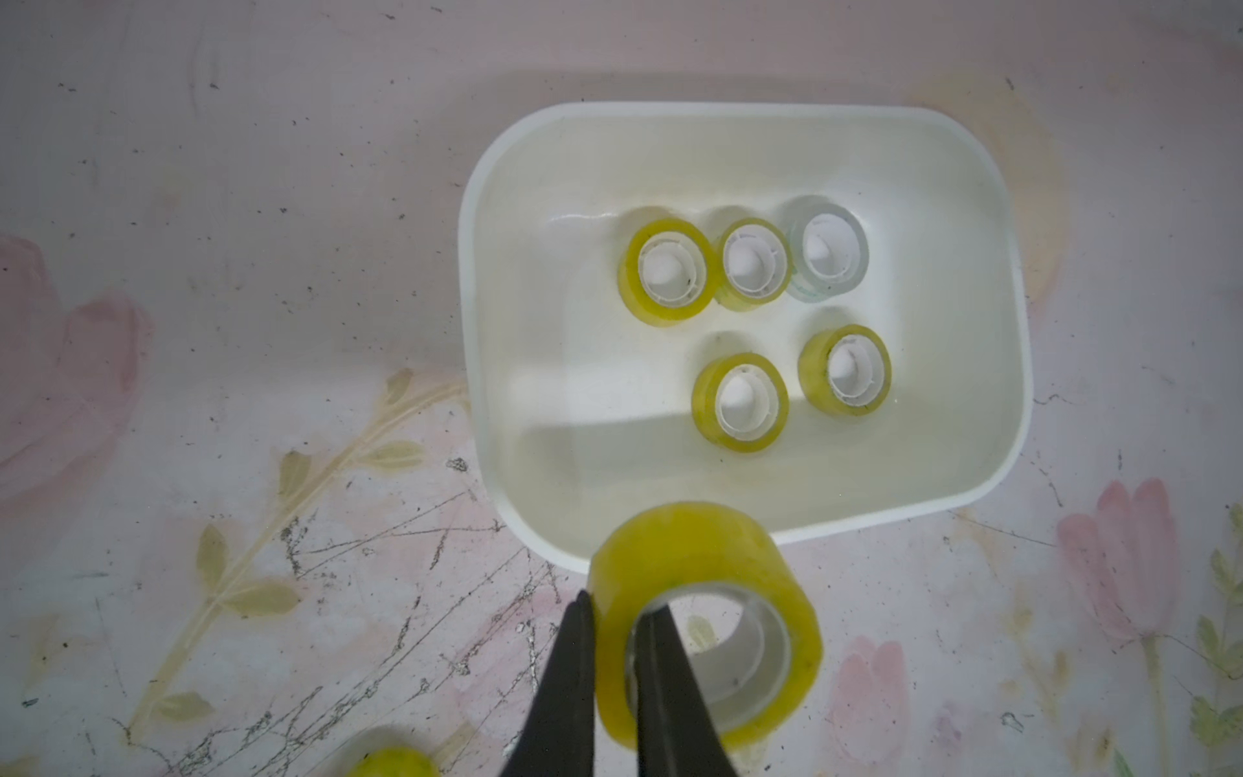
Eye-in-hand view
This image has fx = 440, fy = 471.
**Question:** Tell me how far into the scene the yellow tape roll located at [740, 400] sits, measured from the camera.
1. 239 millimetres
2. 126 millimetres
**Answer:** 1.

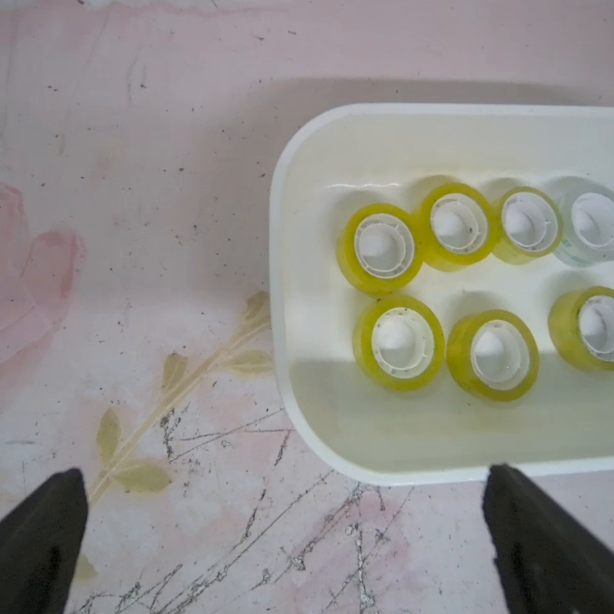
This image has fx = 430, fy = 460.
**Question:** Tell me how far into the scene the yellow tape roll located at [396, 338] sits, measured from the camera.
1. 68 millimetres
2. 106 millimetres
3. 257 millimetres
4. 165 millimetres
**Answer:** 3.

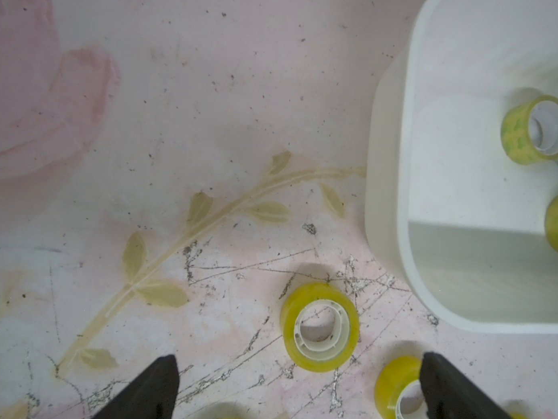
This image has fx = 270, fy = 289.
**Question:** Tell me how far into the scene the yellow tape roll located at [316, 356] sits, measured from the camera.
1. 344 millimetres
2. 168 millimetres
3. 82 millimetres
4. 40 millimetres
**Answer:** 2.

